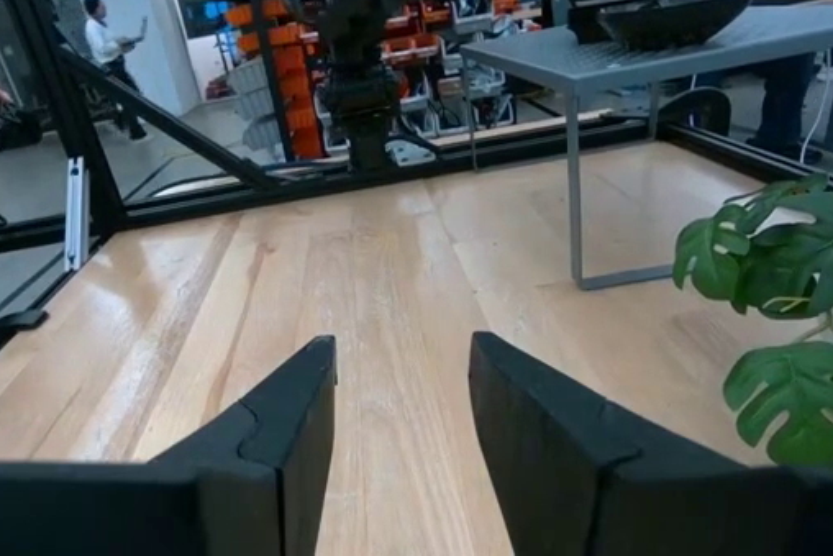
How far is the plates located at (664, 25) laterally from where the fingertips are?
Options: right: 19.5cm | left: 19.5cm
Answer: right: 19.5cm
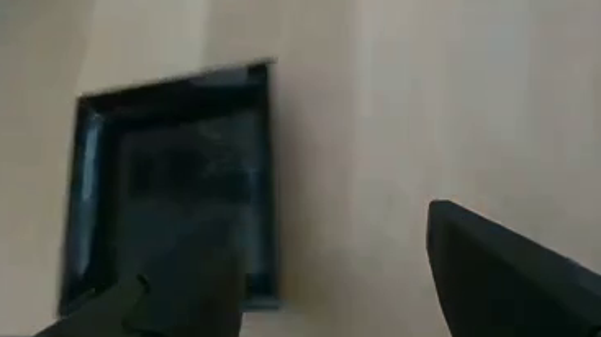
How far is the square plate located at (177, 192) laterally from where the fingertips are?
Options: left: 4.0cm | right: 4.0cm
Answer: left: 4.0cm
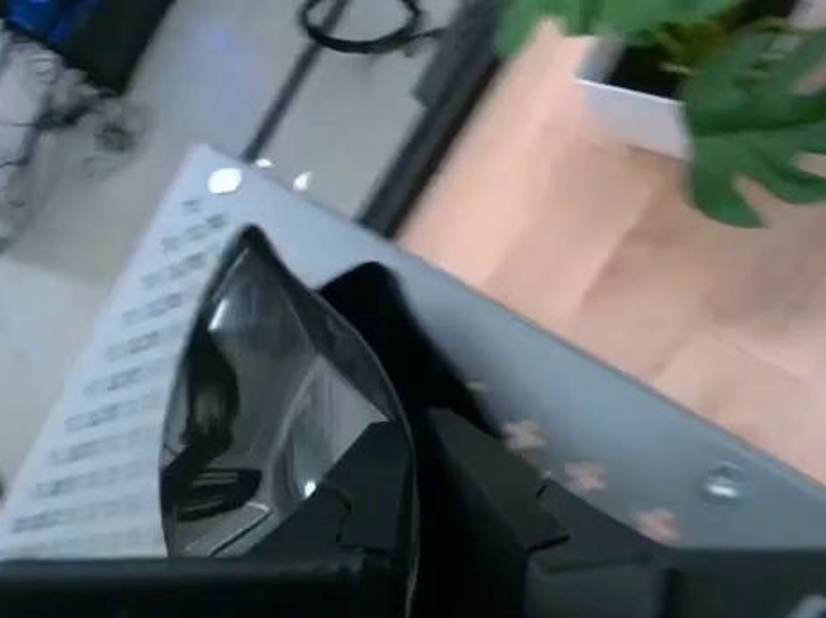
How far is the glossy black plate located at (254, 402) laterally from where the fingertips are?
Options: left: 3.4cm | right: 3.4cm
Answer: left: 3.4cm
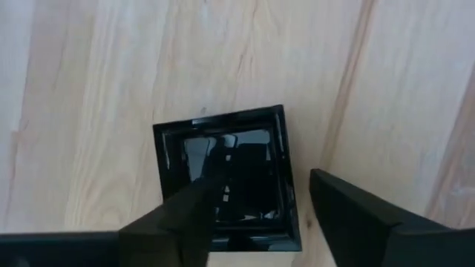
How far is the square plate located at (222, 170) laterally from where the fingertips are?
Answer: left: 1.7cm
